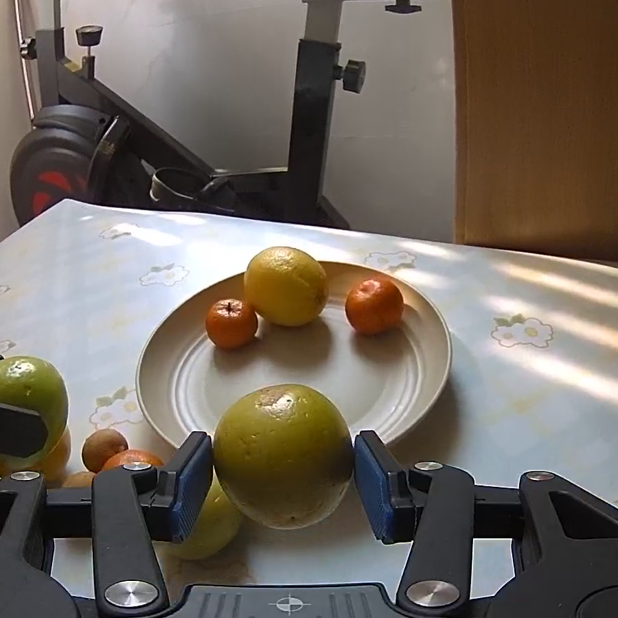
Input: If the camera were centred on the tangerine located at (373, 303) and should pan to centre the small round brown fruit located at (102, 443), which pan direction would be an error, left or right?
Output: right
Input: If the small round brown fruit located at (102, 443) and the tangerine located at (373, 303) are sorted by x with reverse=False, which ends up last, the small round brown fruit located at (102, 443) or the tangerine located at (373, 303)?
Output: the tangerine
